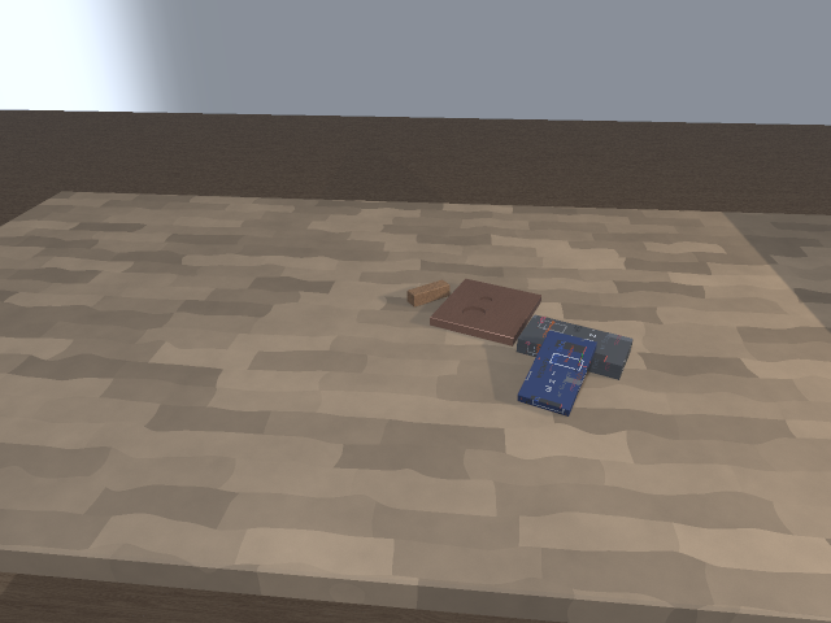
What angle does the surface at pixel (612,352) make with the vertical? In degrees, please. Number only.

90

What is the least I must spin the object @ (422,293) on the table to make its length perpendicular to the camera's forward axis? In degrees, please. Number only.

33

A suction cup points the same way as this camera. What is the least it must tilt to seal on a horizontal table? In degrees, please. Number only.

59

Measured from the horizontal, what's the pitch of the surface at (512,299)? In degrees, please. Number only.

0

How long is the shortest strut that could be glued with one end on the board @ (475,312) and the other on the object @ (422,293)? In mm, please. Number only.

7

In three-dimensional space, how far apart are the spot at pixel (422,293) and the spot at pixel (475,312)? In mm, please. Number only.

68

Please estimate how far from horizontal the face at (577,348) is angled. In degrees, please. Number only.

12

